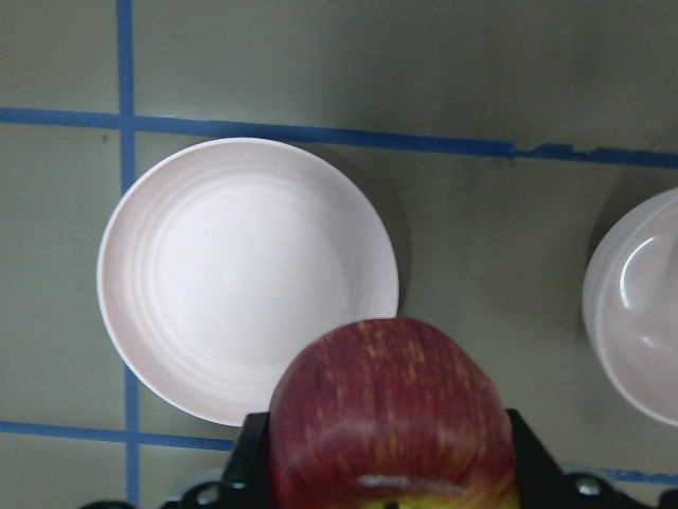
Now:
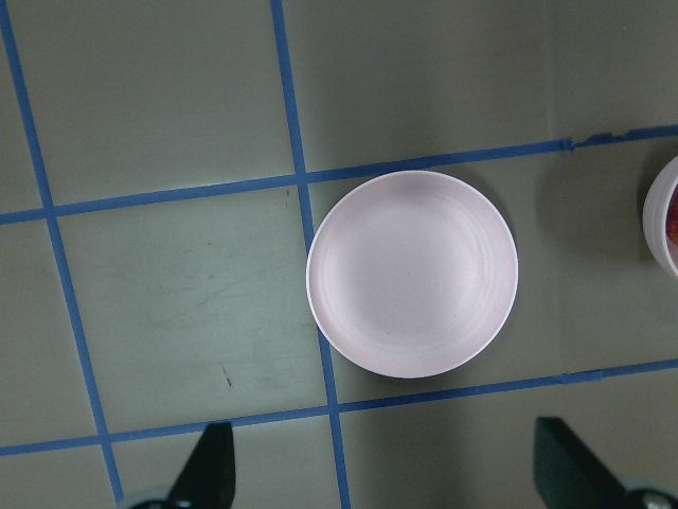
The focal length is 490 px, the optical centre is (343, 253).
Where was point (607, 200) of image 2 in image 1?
[546, 240]
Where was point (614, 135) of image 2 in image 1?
[575, 151]
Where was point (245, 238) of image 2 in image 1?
[38, 188]
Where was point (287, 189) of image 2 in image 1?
[104, 133]
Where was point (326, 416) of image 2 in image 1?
[120, 444]
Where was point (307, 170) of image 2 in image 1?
[137, 112]
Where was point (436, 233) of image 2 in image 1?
[302, 237]
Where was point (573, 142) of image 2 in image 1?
[514, 149]
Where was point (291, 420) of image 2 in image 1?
[77, 440]
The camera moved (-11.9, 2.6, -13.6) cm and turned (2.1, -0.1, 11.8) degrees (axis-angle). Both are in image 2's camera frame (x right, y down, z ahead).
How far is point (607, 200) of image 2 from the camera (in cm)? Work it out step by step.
In image 1: (546, 240)
Lens distortion: small
With the camera's turn undone = (546, 240) rotated by (-2.1, 0.1, -11.8) degrees = (542, 217)
Disparity in x = 542 − 607 = -65 px
Pixels from centre = 542 − 343 = 199 px
Depth = (focal length × move right − pixels from centre × move ahead) / disparity = (490 × (-11.9) − 199 × (-13.6)) / (-65) = (-5831 − (-2706.4)) / (-65) = -3124.6 / (-65) = 48.1 cm
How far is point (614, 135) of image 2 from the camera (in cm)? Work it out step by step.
In image 1: (575, 151)
Lens distortion: small
With the camera's turn undone = (575, 151) rotated by (-2.1, 0.1, -11.8) degrees = (550, 125)
Disparity in x = 550 − 614 = -64 px
Pixels from centre = 550 − 343 = 207 px
Depth = (focal length × move right − pixels from centre × move ahead) / disparity = (490 × (-11.9) − 207 × (-13.6)) / (-64) = (-5831 − (-2815.2)) / (-64) = -3015.8 / (-64) = 47.1 cm
